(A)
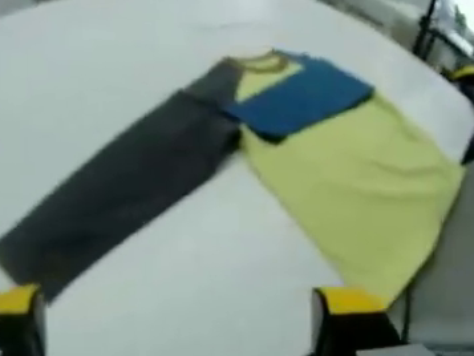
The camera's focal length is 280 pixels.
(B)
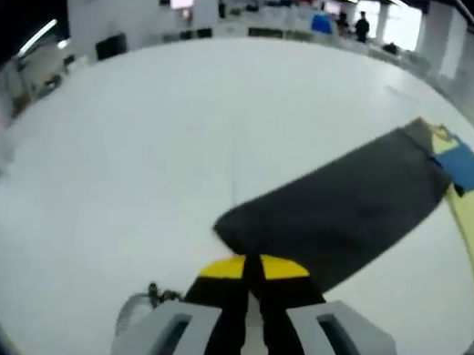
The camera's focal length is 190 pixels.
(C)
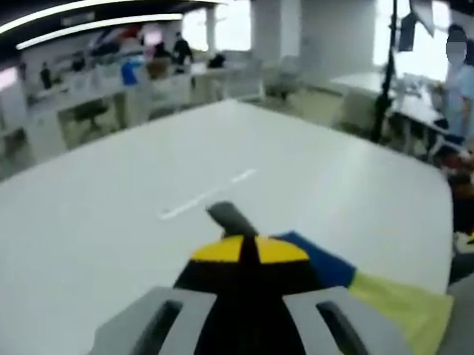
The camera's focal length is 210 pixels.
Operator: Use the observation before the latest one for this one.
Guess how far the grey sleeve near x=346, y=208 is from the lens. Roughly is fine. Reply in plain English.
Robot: 144mm from the camera.
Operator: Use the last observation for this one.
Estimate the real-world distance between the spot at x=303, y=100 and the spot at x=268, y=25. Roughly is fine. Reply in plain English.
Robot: Around 1725mm.
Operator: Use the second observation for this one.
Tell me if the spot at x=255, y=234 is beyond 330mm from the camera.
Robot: No
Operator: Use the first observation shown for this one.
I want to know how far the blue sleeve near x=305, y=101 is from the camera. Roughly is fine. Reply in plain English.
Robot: Approximately 428mm.
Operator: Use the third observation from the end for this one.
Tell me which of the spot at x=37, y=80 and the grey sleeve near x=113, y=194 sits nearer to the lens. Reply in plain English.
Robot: The grey sleeve near x=113, y=194 is nearer.
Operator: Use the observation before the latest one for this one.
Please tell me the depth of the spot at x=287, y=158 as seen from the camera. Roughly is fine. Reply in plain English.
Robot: Its depth is about 186mm.
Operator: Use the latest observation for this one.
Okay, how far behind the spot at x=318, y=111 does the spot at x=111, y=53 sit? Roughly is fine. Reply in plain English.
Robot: My estimate is 1151mm.
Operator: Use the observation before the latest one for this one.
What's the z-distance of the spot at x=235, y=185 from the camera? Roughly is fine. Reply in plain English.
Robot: It's 164mm away.
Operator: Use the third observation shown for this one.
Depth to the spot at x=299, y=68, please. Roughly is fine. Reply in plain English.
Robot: Approximately 3379mm.
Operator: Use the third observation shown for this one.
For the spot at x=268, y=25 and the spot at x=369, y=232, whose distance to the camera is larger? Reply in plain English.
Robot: the spot at x=268, y=25
